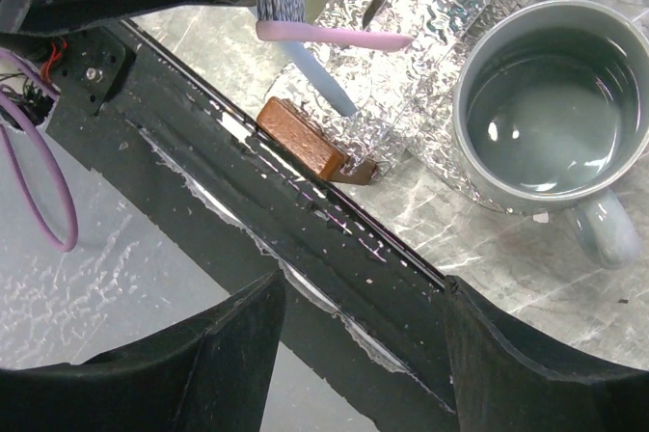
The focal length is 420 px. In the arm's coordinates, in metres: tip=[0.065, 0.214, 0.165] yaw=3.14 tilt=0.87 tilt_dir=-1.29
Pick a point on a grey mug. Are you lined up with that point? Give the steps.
Grey mug: pixel (527, 31)
Going straight down, the gripper lands at: (441, 246)
Offset right in the image: about 0.056 m
Offset up in the image: about 0.114 m
Image right, in the arm's axes = (cos(yaw), sin(yaw)) = (cos(3.14), sin(3.14)) = (-1.000, 0.002)
Image up, in the arm's axes = (-sin(yaw), cos(yaw)) = (-0.002, -1.000)
Move = offset right * image right + offset up * image up = 0.056 * (-1.000, 0.002) + 0.114 * (-0.002, -1.000) = (-0.056, -0.114) m
New position = tip + move = (0.065, 0.214) + (-0.056, -0.114) = (0.009, 0.100) m
Length of the move = sqrt((-0.056)^2 + (-0.114)^2) = 0.127 m
Lined up (within 0.02 m)? 0.127 >= 0.02, so no
